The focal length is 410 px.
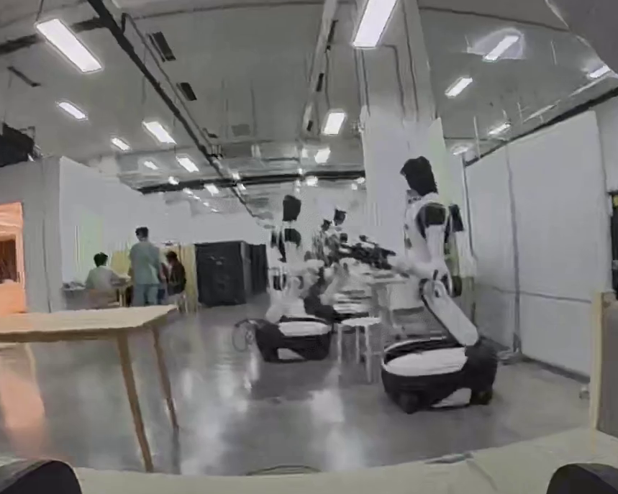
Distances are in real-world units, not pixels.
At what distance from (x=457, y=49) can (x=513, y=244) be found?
5397 mm

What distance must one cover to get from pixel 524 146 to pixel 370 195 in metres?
3.189

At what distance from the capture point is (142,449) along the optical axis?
1.632 m

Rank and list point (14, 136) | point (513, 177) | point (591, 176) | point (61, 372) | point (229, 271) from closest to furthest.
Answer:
point (591, 176)
point (513, 177)
point (61, 372)
point (14, 136)
point (229, 271)

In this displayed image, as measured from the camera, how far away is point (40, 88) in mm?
7190

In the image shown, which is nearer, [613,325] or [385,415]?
[613,325]

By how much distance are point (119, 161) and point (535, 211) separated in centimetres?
810.5

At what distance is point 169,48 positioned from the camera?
22.454 feet

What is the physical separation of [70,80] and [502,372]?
8658 millimetres

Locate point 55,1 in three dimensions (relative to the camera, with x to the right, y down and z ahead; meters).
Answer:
(-3.454, -3.421, 4.262)

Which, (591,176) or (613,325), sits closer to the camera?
(613,325)

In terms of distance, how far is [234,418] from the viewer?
7.946ft

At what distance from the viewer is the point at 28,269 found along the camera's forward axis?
6061 mm

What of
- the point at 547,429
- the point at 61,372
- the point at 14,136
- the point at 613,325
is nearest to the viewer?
the point at 613,325

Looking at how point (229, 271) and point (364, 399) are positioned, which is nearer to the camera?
point (364, 399)

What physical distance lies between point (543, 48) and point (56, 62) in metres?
9.388

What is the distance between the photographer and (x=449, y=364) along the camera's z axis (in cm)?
219.2

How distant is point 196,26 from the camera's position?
6232 mm

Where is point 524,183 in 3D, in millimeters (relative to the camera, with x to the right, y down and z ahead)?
(1662, -508, 2856)

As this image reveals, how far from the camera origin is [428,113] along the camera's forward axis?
18.989ft

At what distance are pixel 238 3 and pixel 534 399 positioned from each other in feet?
21.473

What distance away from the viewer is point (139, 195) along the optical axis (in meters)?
7.925

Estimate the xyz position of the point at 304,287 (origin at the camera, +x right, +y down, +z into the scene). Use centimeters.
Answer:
(-4.2, 38.1, 385.8)
